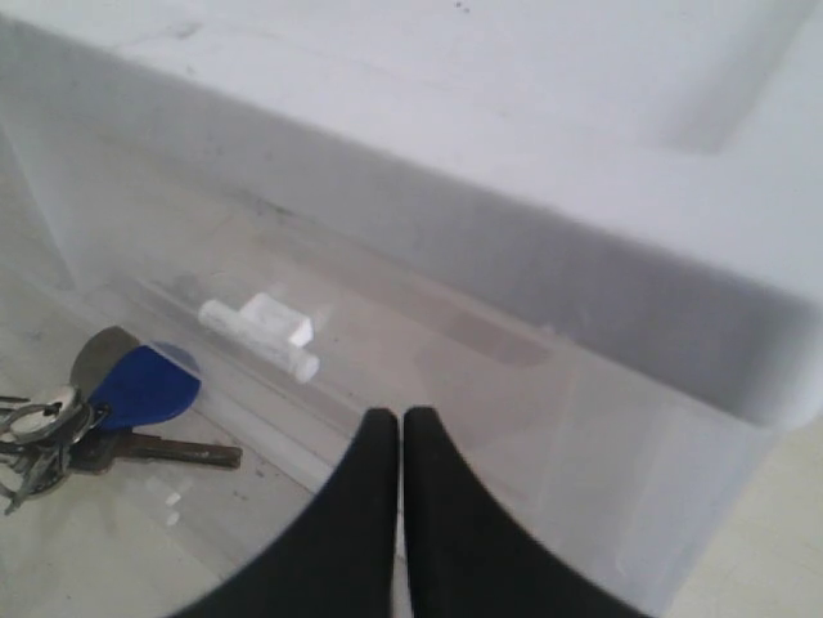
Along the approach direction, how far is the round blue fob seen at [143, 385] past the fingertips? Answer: 20.9 cm.
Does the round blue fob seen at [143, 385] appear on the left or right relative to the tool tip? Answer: Left.
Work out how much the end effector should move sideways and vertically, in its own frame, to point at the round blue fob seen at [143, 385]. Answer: Left by 14.3 cm, then down by 10.3 cm.
